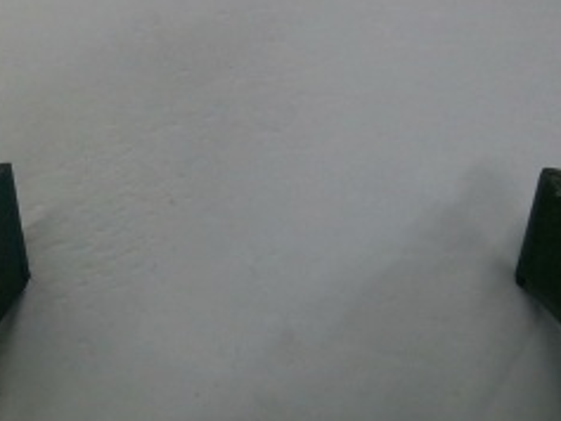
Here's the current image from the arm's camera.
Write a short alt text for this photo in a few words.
Gripper open over a bare, pale grey surface
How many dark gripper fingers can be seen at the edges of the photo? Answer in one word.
Two
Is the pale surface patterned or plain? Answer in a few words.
Plain, with faint texture
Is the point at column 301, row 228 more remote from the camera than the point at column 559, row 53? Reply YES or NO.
NO
